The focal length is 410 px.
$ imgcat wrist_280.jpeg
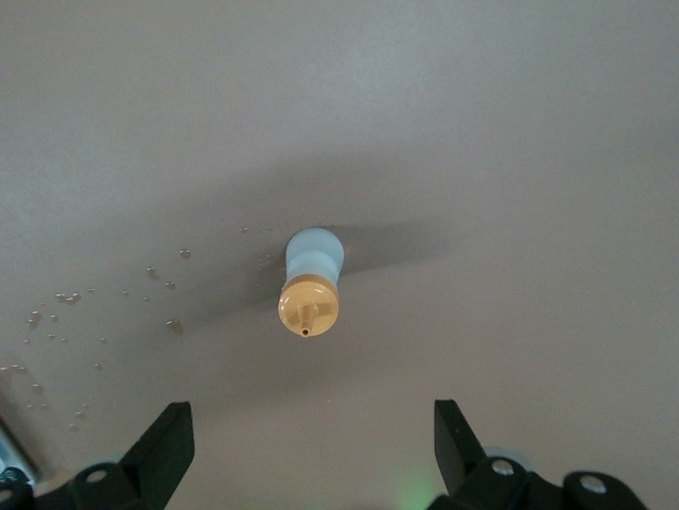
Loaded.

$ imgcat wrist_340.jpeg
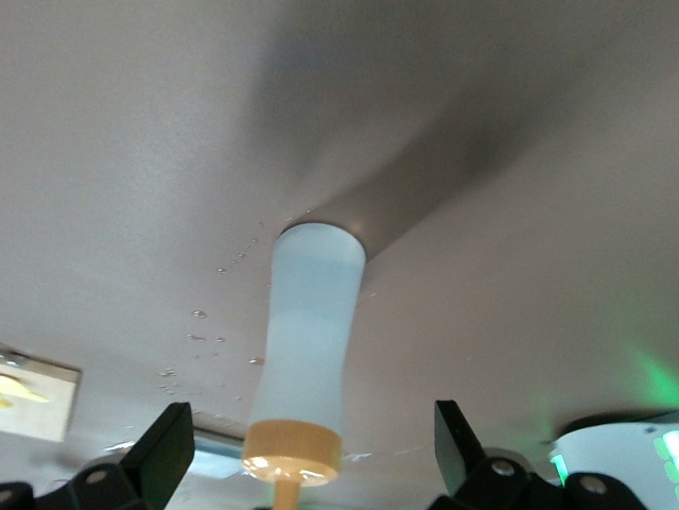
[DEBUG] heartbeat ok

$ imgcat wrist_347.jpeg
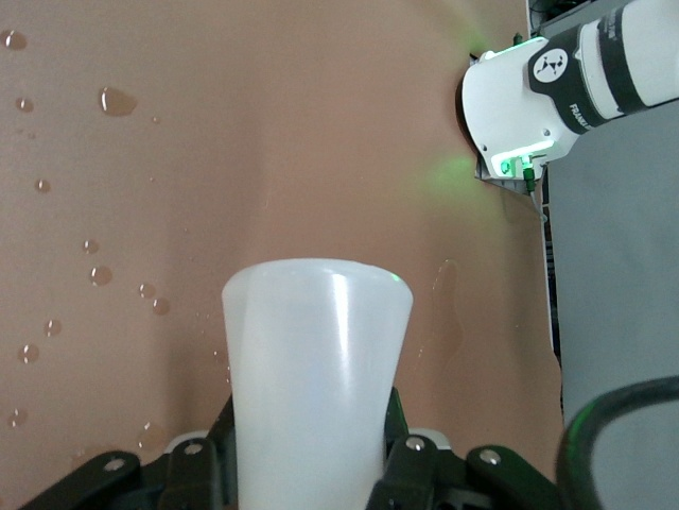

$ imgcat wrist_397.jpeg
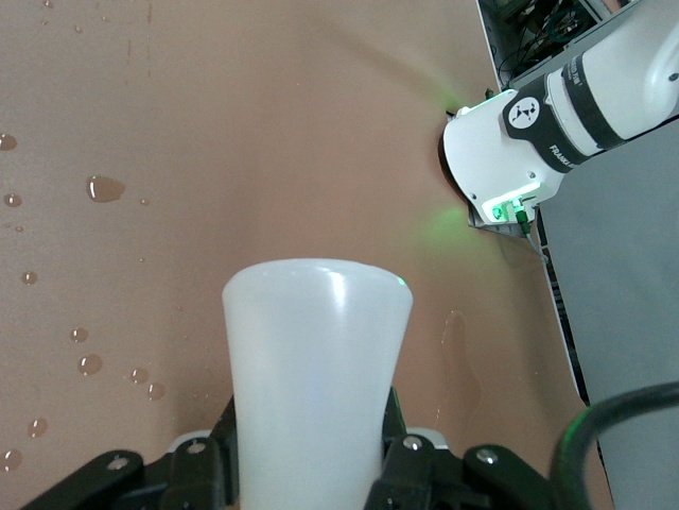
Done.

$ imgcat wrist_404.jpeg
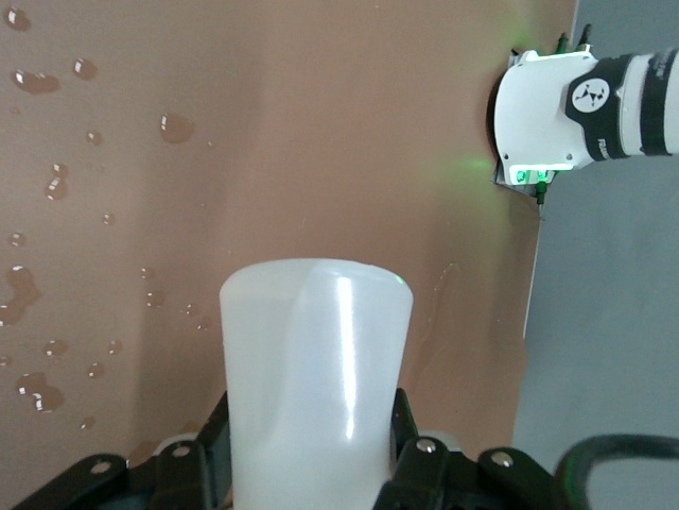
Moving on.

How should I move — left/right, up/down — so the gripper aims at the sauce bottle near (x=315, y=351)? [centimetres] 0.3 right; 3.6 up
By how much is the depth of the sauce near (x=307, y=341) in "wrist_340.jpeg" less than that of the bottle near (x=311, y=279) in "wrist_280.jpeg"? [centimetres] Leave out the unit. 11.4
